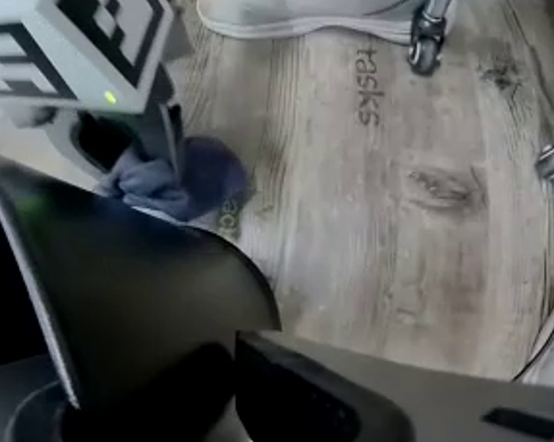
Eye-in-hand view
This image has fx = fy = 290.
**Let me know the depth of the cloth at (x=176, y=176). Tell me briefly.**
Maybe 7.4 inches.

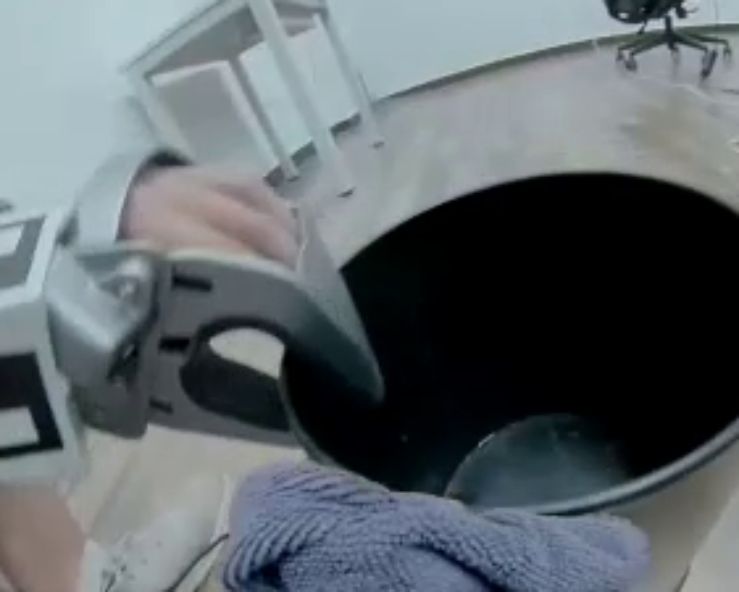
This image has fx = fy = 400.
**Let me know the depth of the surface at (x=153, y=182). Tell me briefly.**
Maybe 6.4 inches.

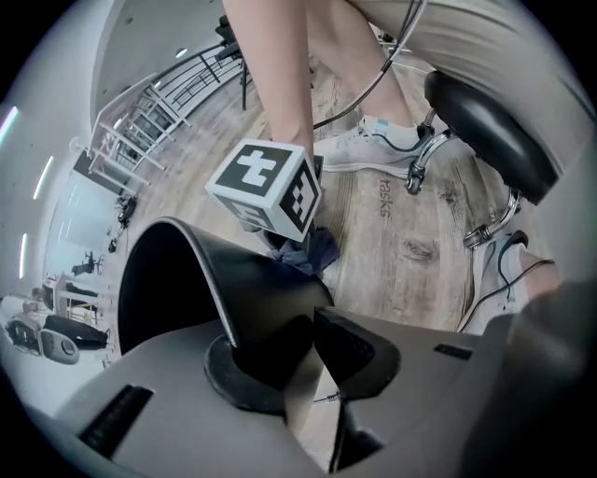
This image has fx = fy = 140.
**Let me know the depth of the surface at (x=347, y=189). Tell me briefly.**
Maybe 12.5 inches.

